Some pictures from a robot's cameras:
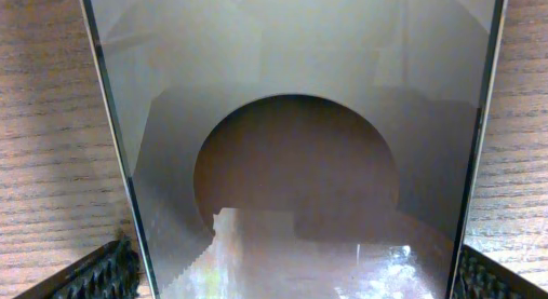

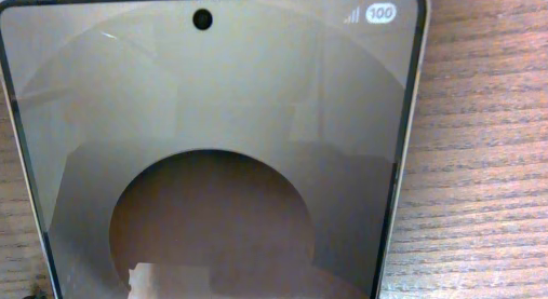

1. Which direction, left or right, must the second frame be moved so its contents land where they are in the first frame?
right
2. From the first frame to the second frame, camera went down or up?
up
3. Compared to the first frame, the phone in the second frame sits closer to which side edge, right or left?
left
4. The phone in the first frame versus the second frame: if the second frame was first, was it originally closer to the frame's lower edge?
yes
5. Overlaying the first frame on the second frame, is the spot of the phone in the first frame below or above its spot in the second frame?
above
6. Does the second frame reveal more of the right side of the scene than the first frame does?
yes
